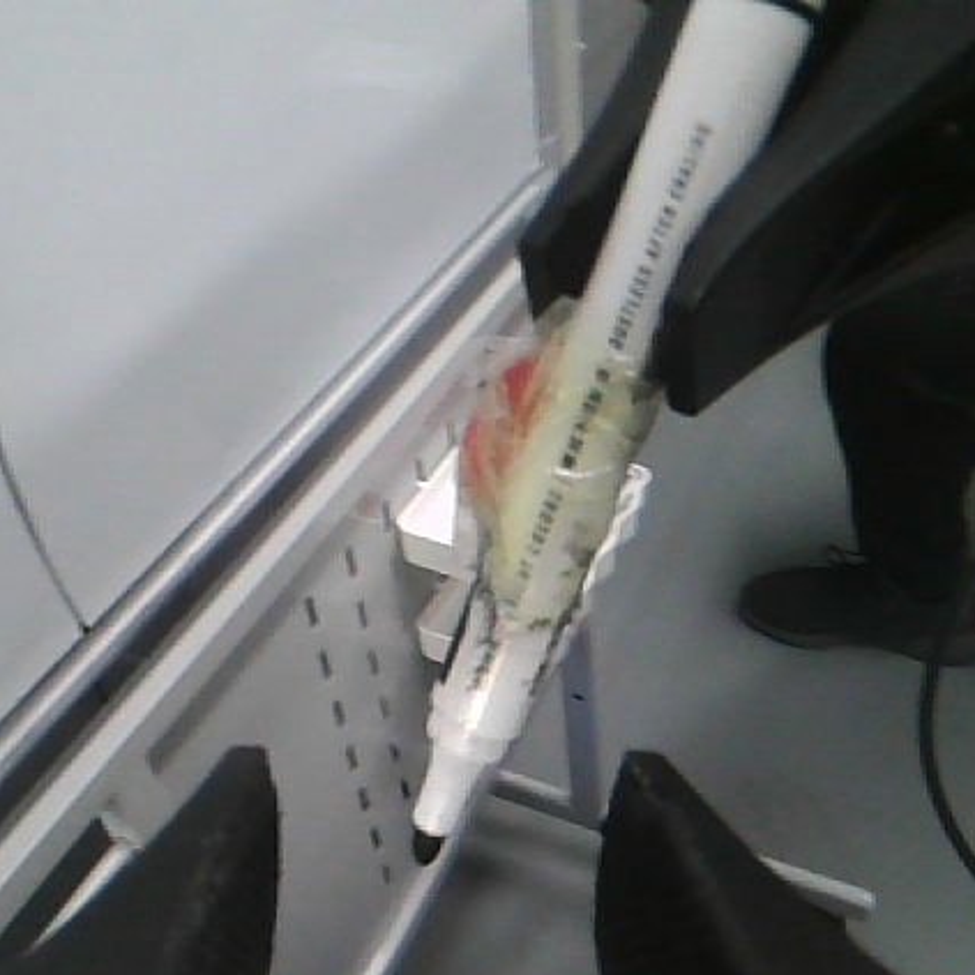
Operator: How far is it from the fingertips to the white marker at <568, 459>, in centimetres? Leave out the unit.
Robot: 5.8
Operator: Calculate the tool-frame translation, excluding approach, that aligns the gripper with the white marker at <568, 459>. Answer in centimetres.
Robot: right 1.8 and up 2.3
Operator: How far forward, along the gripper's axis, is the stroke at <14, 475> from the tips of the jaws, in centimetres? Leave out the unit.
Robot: 26.7
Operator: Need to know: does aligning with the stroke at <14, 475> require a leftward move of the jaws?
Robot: Yes
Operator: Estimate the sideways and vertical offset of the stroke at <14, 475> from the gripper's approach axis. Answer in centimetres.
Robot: left 13.9 and down 5.3
